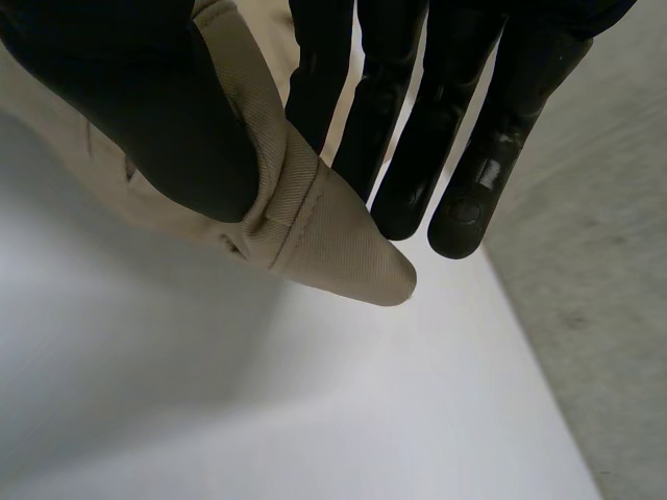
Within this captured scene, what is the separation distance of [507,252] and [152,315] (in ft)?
1.865

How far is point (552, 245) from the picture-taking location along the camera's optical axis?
596 millimetres

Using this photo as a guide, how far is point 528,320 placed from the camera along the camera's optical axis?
1.988 feet

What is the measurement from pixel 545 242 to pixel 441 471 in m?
0.417

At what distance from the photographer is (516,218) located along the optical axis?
24.93 inches

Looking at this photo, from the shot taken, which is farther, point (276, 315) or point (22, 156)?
point (276, 315)

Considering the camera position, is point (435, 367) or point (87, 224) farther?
point (435, 367)

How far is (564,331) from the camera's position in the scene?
1.882 feet

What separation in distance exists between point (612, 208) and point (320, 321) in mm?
481

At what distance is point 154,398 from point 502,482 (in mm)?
330

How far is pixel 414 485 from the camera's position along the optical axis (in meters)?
0.276

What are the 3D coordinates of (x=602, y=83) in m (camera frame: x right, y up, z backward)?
(0.385, 0.230, -0.573)

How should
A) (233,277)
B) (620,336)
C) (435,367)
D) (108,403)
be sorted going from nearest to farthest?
(108,403), (233,277), (435,367), (620,336)

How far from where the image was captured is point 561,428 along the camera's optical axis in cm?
54.0

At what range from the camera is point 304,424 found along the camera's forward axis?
0.768ft

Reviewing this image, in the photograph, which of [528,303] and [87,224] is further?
[528,303]

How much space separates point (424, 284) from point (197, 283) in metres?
0.273

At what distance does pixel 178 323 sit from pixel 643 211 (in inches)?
23.09

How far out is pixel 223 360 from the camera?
217mm

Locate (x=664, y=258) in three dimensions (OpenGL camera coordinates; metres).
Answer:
(0.419, -0.015, -0.509)

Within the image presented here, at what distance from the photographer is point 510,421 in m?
0.436

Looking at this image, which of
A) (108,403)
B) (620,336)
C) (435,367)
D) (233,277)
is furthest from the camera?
(620,336)

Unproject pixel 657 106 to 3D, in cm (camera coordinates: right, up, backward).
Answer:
(42.7, 18.3, -53.0)
